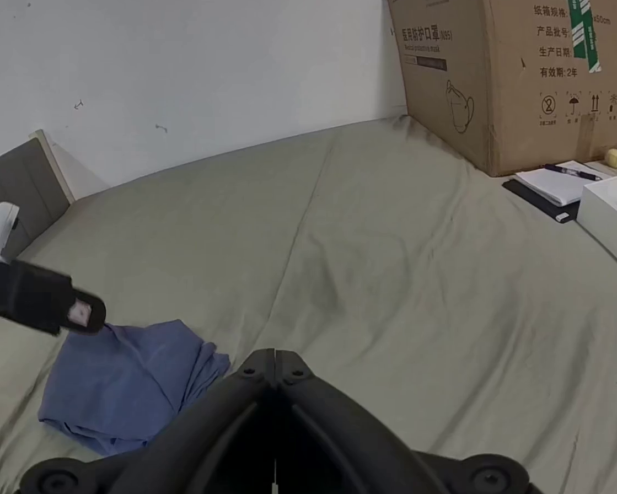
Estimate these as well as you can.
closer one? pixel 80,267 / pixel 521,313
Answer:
pixel 521,313
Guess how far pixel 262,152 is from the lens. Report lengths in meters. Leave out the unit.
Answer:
0.99
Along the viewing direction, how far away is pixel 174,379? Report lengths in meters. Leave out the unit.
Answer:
0.32
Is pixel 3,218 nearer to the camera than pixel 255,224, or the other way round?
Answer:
pixel 3,218
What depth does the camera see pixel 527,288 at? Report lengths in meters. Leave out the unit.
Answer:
0.34
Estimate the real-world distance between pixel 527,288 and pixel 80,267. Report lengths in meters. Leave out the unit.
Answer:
0.86
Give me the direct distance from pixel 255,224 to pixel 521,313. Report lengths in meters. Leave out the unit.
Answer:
0.47
